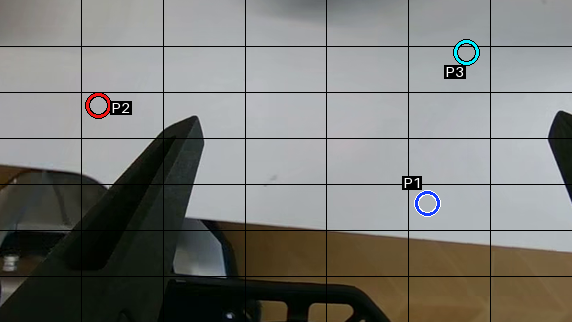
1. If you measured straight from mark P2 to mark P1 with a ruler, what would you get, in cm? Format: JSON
{"result_cm": 26.2}
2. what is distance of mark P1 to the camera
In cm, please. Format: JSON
{"result_cm": 35.1}
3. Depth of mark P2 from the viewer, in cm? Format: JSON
{"result_cm": 35.1}
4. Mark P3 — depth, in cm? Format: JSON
{"result_cm": 36.1}
